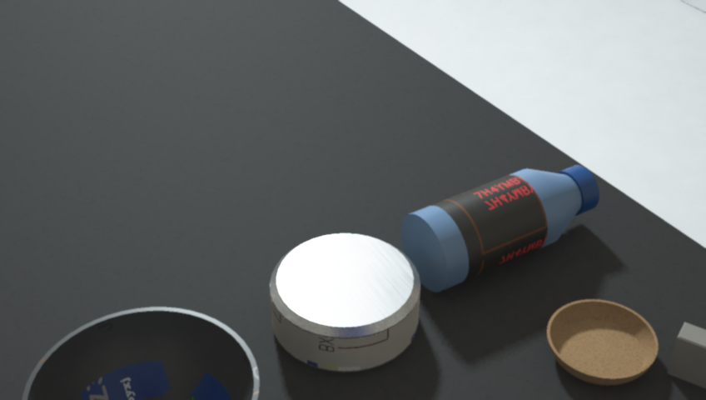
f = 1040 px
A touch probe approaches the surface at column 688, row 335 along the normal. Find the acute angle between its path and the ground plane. 89 degrees.
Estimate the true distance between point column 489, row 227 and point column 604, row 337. 90 millimetres.
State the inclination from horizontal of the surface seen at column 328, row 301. 0 degrees.
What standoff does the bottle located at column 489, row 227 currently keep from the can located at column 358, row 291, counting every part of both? 14 millimetres.
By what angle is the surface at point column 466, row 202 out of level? 4 degrees.
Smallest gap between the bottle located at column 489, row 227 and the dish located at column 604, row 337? 45 millimetres.
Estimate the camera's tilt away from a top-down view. 52 degrees.
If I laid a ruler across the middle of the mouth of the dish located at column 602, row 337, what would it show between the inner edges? 58 millimetres.
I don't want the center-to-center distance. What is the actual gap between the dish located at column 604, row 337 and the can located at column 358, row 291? 72 millimetres.
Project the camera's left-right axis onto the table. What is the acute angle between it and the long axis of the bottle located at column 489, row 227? 31 degrees.
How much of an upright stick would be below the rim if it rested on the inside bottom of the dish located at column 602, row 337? 10 millimetres.
